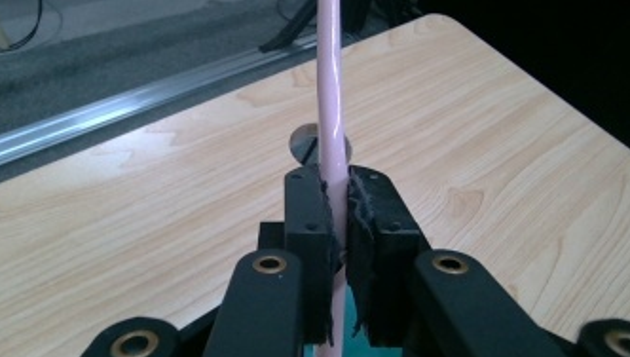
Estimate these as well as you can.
Question: which one is more distant the spot at pixel column 407, row 253 or the spot at pixel column 501, row 333
Format: JSON
Answer: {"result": "spot at pixel column 407, row 253"}

Question: Please verify whether the lens is less than 10 inches from the spot at pixel column 564, row 141. Format: JSON
Answer: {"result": false}

Question: What's the extra depth of the spot at pixel column 118, row 122 beyond the spot at pixel column 118, row 247? Use inches. Format: JSON
Answer: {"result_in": 33.5}

Question: what depth is the spot at pixel column 289, row 54 at
Use inches. Format: JSON
Answer: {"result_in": 58.2}

Question: How far does the camera sit from the spot at pixel column 346, row 92? Use inches. Format: JSON
Answer: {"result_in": 14.9}

Question: Could you tell me how far apart the spot at pixel column 289, row 54 and the spot at pixel column 118, row 122 really are? Use inches. Format: JSON
Answer: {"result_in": 25.6}

